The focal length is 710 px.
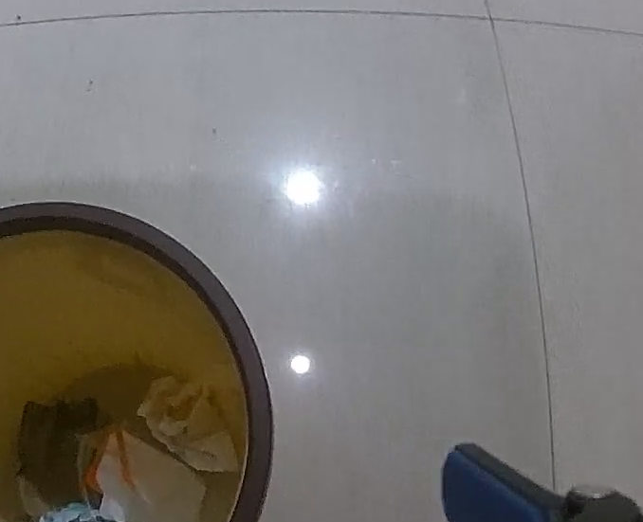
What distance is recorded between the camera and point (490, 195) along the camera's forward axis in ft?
2.248

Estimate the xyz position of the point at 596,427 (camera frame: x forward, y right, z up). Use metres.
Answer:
(0.605, 0.257, -0.150)

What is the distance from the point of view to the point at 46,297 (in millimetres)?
442

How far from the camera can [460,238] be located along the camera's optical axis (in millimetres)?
666

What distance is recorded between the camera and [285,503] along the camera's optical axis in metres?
0.565

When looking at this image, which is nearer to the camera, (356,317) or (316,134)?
(356,317)

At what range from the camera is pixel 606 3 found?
801 mm

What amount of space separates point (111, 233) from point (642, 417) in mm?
510

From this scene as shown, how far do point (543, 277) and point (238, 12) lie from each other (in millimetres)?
433

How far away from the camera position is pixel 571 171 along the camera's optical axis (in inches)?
27.66

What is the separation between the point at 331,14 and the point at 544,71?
0.248m

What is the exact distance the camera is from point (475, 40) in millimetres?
760

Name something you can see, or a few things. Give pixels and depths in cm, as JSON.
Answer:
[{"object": "bin", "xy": [54, 214], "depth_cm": 37.1}]

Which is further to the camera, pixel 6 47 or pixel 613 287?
pixel 6 47

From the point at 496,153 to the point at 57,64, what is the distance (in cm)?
47.9

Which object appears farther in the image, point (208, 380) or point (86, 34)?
point (86, 34)

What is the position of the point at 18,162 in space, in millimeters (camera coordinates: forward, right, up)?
(669, -307, 103)

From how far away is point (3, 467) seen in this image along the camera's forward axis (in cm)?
52.2
